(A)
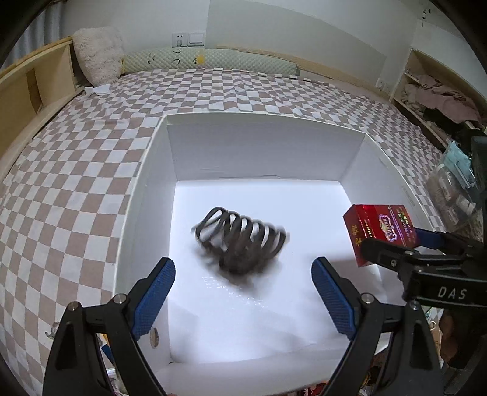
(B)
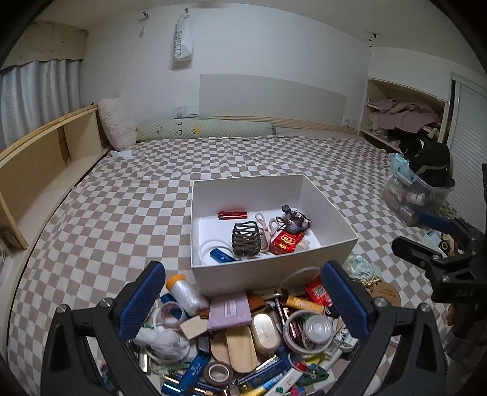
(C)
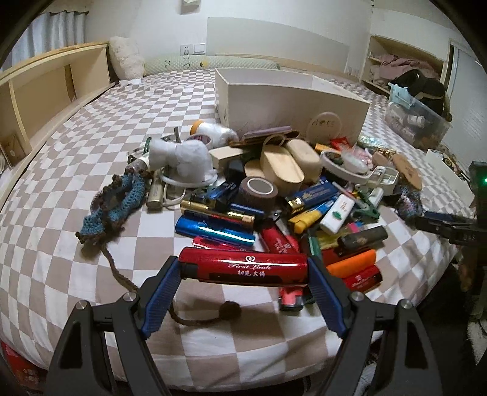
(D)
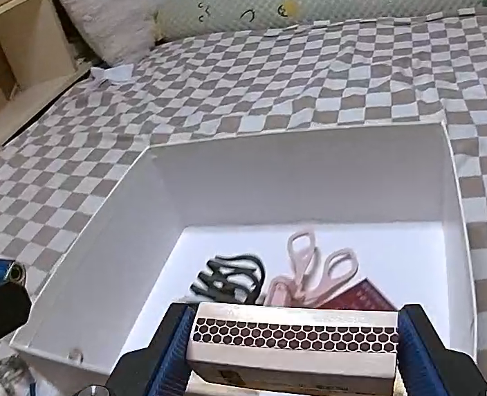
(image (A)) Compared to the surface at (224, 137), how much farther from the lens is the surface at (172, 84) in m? 0.302
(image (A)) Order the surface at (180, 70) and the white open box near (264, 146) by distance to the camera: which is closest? white open box near (264, 146)
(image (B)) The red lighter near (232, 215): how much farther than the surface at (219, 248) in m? 0.086
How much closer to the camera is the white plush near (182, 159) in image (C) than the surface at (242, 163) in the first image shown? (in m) 0.074
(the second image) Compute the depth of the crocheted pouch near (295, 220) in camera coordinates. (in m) 0.475
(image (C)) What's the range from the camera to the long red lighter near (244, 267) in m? 0.106
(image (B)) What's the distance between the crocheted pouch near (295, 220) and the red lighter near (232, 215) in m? 0.171
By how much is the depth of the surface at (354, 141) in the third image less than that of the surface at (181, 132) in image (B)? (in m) 0.664
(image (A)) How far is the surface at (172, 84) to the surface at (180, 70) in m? 0.174
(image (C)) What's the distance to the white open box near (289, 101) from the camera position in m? 0.270
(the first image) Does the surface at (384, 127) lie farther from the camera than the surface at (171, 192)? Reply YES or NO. YES
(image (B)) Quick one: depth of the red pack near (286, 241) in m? 0.428
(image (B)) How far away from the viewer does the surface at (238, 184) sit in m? 0.485
